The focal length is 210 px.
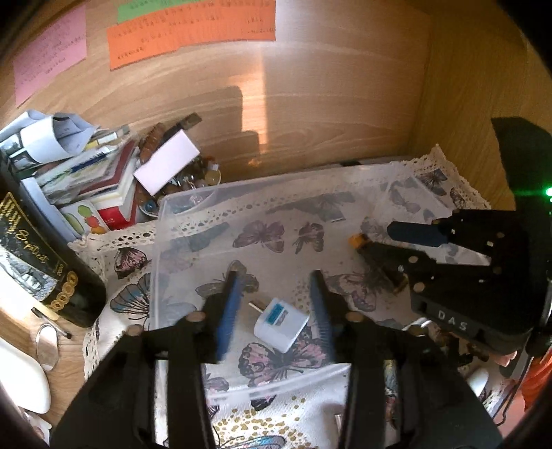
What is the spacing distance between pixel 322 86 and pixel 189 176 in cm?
22.4

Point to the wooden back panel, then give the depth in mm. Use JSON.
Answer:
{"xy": [309, 103], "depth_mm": 273}

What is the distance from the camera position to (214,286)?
186 millimetres

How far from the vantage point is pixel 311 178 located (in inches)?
11.10

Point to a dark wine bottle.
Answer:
[38, 263]

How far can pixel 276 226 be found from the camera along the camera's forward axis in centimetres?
23.9

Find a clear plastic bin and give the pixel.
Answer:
(179,220)

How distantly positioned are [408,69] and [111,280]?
1.828ft

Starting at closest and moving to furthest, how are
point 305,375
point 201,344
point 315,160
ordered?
point 201,344, point 305,375, point 315,160

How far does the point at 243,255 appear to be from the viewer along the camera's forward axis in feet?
0.697

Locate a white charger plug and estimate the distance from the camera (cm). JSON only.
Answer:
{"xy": [281, 324], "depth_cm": 12.8}

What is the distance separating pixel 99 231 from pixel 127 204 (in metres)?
0.044

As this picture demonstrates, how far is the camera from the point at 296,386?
126 millimetres

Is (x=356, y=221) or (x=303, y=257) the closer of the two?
(x=303, y=257)

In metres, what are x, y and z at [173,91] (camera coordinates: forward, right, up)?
(0.198, -0.124, 0.159)

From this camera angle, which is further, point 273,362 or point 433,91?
point 433,91

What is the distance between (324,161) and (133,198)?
0.302 meters

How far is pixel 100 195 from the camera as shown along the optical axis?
5.83 inches

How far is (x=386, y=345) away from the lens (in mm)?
68

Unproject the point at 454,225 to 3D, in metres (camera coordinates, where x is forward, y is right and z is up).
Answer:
(0.125, 0.144, -0.002)

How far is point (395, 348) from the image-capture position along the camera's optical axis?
65mm
